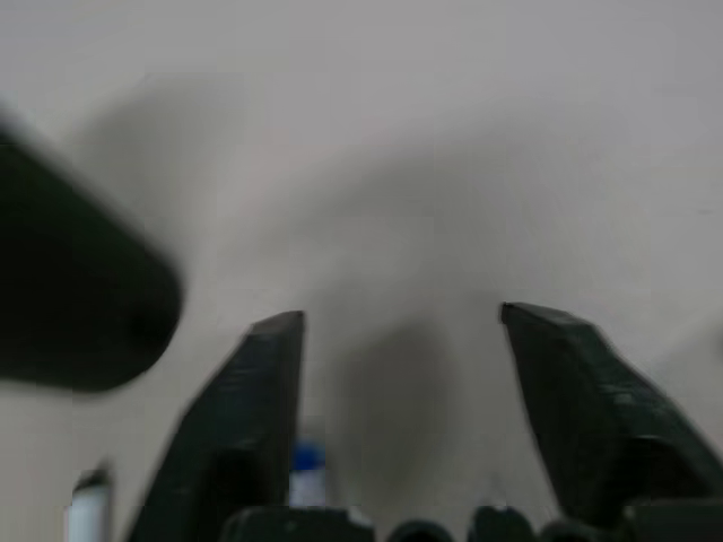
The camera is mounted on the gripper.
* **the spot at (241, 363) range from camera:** 7.2 centimetres
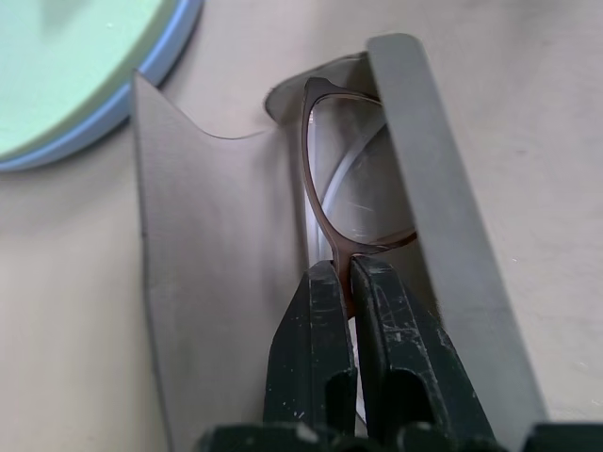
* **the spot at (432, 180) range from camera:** 10.3 centimetres
